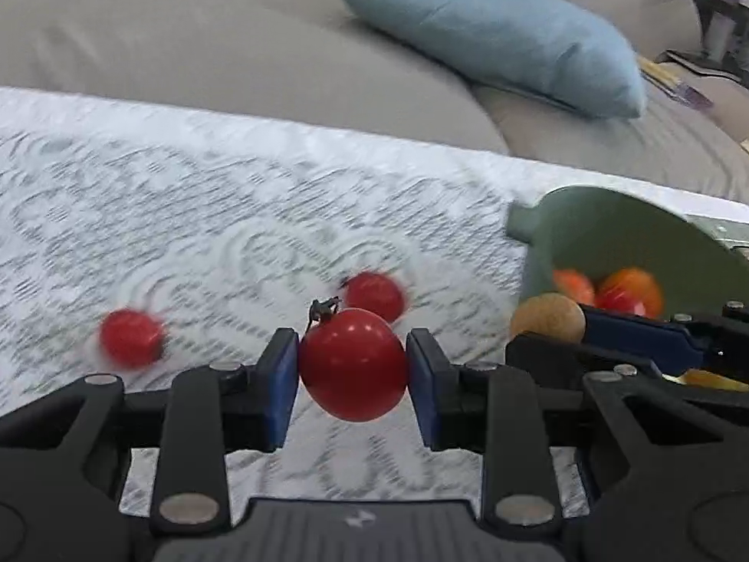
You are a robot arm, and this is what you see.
the red cherry tomato seen at (353, 360) width, estimated: 2.6 cm.
